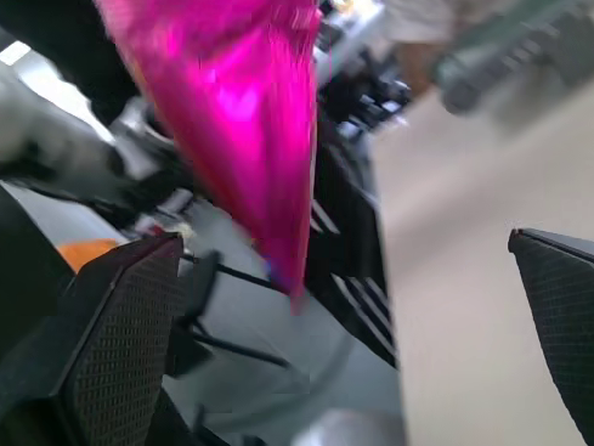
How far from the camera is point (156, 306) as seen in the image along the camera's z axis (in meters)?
0.09

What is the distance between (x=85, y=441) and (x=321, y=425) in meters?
0.39

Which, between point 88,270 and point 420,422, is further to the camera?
point 420,422

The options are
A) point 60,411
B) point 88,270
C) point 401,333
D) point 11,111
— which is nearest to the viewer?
point 60,411

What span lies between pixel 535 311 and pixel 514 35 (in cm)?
39.6

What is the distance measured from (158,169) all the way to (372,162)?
38.7 centimetres

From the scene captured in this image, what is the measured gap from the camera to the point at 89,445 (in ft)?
0.20

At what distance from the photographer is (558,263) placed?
0.277 ft

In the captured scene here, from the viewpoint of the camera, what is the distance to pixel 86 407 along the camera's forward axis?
0.06m

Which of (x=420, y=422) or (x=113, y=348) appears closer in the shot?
(x=113, y=348)

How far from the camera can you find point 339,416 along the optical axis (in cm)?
42.2

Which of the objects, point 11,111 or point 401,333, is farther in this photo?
point 401,333

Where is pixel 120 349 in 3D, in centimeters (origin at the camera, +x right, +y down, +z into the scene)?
(-2.6, 1.9, 7.1)

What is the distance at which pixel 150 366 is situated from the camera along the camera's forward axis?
0.271 feet

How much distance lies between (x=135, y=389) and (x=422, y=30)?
89.5 centimetres

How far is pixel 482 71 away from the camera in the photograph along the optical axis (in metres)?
0.42

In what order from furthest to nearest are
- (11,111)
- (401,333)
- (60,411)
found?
(401,333), (11,111), (60,411)

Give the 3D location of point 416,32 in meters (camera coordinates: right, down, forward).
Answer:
(0.215, -0.344, 0.852)

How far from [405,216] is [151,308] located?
414 millimetres

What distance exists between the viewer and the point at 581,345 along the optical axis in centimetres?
7.8

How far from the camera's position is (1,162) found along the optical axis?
302 millimetres

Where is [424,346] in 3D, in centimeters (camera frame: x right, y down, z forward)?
(9.0, 8.7, 33.6)
